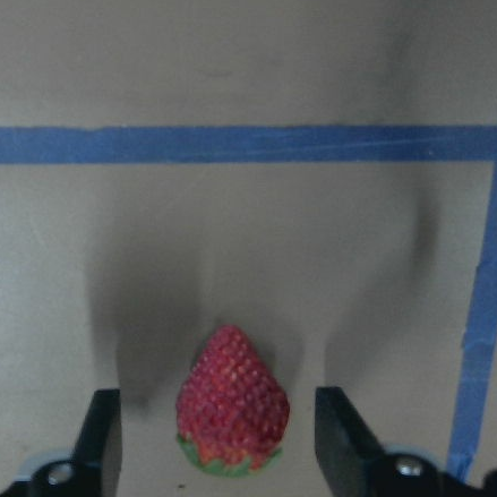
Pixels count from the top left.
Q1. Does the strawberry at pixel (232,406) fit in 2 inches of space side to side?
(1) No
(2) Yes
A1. (2) Yes

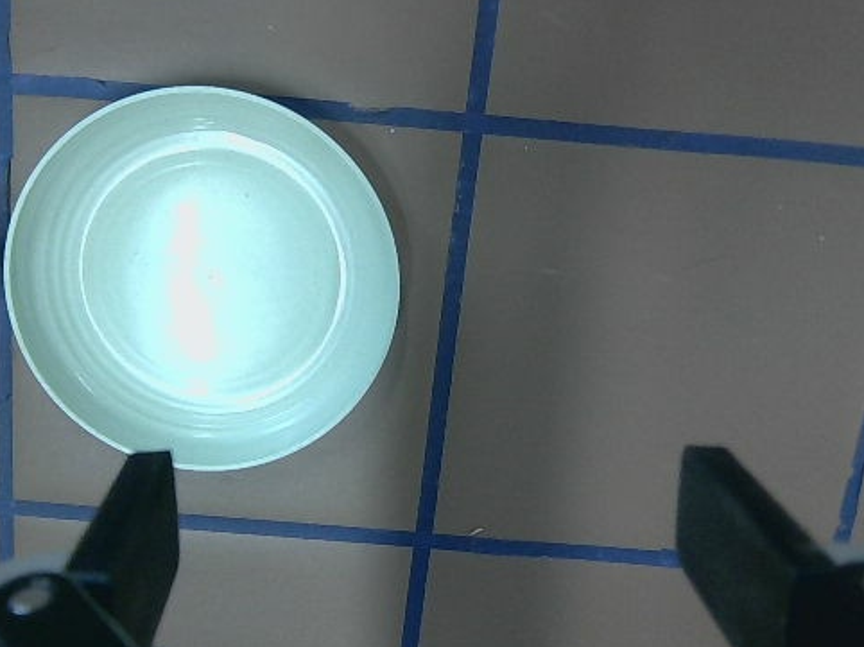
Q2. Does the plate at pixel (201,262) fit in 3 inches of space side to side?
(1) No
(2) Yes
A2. (1) No

